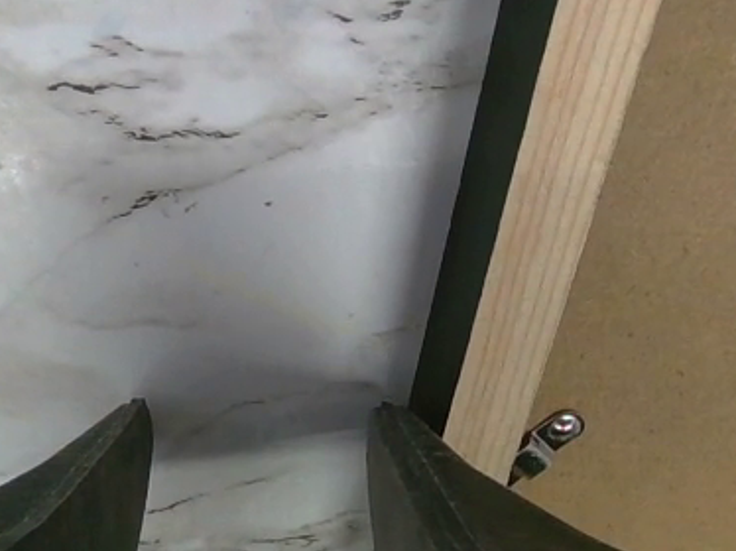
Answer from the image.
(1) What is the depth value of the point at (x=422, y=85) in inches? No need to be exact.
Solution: roughly 5 inches
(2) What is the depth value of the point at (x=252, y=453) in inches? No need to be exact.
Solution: roughly 6 inches
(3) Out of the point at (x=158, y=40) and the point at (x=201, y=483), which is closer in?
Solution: the point at (x=158, y=40)
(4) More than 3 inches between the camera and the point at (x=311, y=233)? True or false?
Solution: true
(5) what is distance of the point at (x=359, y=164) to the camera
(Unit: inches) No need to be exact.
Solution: roughly 5 inches
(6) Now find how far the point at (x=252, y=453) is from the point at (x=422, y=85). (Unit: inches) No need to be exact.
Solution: roughly 3 inches
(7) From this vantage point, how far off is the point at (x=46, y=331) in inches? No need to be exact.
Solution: roughly 5 inches
